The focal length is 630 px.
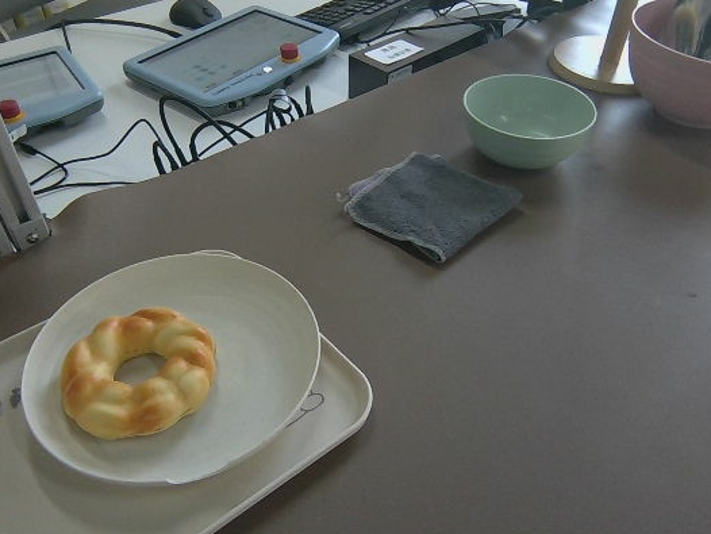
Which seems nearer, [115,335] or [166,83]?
[115,335]

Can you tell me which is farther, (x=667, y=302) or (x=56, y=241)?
(x=56, y=241)

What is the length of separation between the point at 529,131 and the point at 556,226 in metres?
0.151

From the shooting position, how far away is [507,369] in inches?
18.18

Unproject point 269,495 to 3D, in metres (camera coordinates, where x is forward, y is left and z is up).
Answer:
(0.387, 0.053, -0.142)

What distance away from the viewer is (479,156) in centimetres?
67.5

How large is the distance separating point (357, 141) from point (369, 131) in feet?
0.080

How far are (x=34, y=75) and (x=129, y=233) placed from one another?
0.548m

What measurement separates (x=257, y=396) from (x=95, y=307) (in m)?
0.147

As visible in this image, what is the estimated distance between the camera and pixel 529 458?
407 millimetres

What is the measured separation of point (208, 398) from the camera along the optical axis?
17.08 inches

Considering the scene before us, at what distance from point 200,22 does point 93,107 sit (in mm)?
340

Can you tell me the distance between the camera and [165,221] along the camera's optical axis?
1.920 ft

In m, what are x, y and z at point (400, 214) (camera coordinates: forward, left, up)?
(0.587, -0.042, 0.049)

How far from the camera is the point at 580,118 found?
25.81 inches

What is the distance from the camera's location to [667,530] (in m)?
0.372

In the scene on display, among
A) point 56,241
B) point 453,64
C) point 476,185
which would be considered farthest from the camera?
point 453,64

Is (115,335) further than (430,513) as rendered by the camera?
Yes

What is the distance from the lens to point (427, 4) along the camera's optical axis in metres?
1.219

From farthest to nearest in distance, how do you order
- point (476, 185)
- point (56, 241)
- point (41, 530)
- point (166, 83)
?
point (166, 83), point (476, 185), point (56, 241), point (41, 530)

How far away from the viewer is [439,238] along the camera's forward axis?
557mm

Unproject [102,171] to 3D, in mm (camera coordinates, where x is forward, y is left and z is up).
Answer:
(827, 331, 125)

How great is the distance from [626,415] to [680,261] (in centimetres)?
19.0
